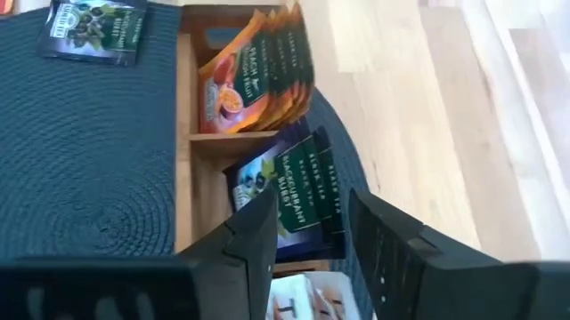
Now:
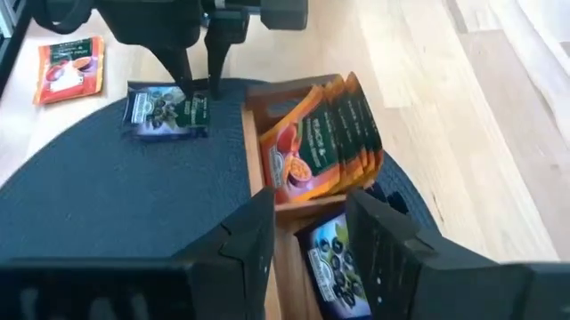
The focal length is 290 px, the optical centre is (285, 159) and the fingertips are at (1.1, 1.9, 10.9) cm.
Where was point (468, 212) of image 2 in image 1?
[404, 181]
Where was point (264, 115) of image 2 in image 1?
[203, 44]
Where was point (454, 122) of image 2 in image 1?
[403, 95]
